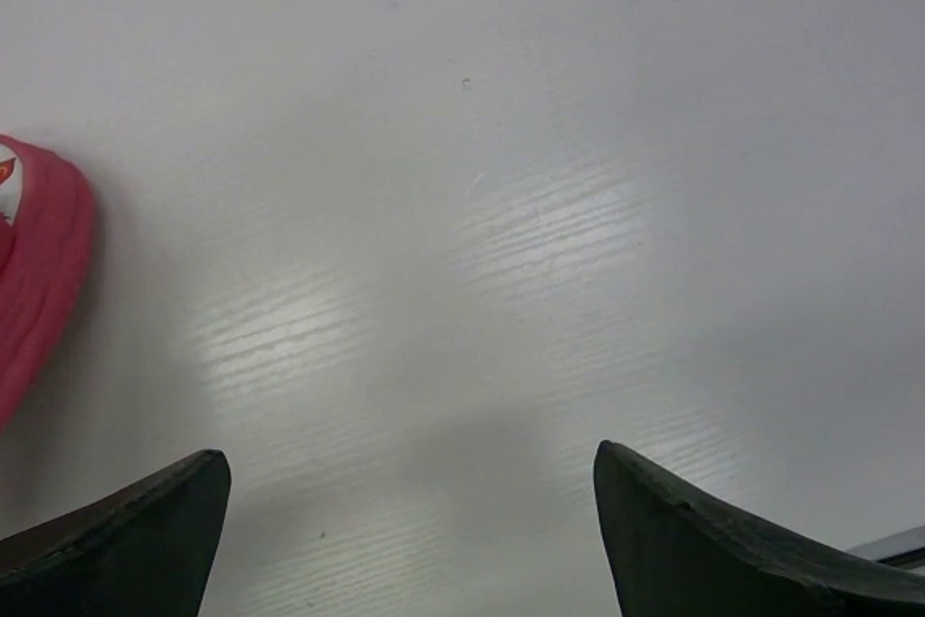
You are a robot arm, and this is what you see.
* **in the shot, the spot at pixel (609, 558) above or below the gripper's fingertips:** below
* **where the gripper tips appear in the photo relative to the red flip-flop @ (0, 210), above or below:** below
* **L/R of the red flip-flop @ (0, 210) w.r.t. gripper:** left
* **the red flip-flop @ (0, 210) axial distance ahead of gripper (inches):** 4.5
